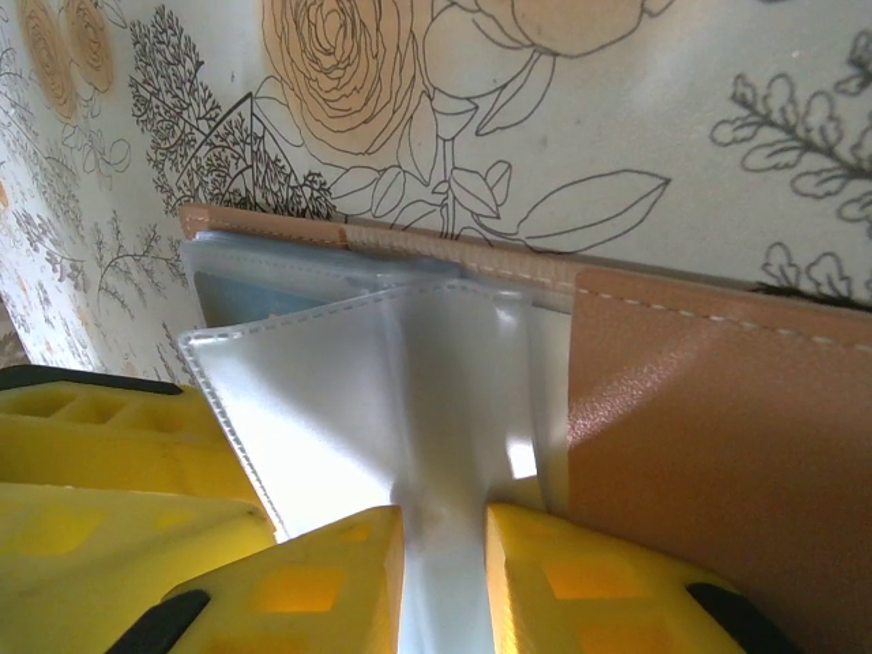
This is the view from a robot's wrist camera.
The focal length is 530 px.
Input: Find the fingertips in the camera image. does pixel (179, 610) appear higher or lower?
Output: lower
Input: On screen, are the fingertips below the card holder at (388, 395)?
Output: yes
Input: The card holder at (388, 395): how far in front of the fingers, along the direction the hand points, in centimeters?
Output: 0.7
